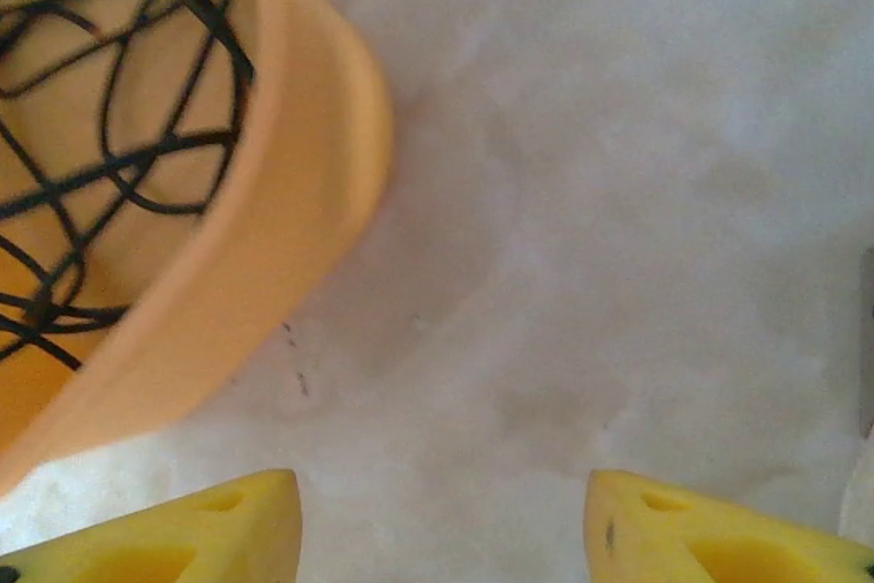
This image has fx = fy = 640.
Q: Left or right of the claw is the orange plastic tub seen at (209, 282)?
A. left
B. right
A: A.
Q: distance from camera to the orange plastic tub?
A. 11.8 centimetres
B. 25.2 centimetres
A: A.
Q: up or down in the cam view to aim at the orange plastic tub
A. up
B. down
A: A.
